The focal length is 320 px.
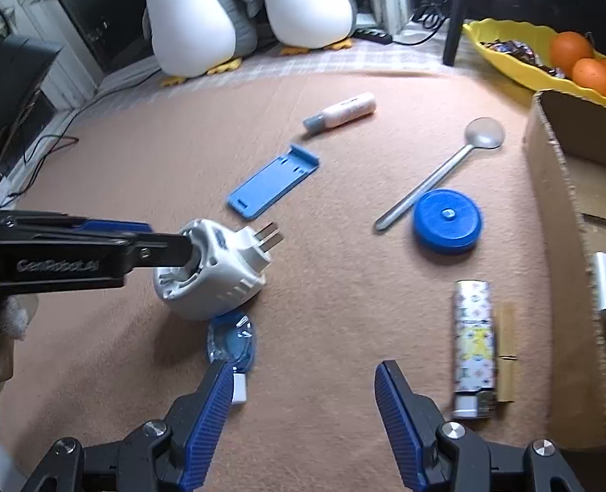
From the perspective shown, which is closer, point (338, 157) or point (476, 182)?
point (476, 182)

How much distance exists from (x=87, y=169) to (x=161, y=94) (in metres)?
0.173

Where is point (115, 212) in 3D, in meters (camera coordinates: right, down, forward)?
(-0.202, -0.042, 0.305)

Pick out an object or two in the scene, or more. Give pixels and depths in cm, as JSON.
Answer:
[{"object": "cardboard box", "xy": [567, 247], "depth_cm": 13.8}, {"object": "worktop", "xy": [328, 434], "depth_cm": 15.4}, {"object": "patterned tube", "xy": [471, 340], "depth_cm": 15.5}]

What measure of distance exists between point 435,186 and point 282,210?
12.0 centimetres

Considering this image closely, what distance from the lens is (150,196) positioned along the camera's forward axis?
30.1cm

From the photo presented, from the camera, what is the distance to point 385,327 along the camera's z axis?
18.1cm

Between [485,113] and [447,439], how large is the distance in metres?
0.313

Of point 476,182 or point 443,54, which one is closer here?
point 476,182

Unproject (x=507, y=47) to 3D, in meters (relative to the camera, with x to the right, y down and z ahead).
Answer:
(0.256, -0.265, 0.289)

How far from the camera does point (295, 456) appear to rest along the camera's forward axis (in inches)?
5.90

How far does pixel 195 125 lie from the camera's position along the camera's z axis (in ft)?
1.170

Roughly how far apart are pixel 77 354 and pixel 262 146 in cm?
25.7

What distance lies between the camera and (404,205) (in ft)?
0.729

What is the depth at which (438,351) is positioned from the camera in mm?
165

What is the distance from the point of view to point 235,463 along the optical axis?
0.501ft

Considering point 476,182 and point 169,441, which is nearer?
point 169,441

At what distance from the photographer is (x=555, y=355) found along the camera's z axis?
138mm
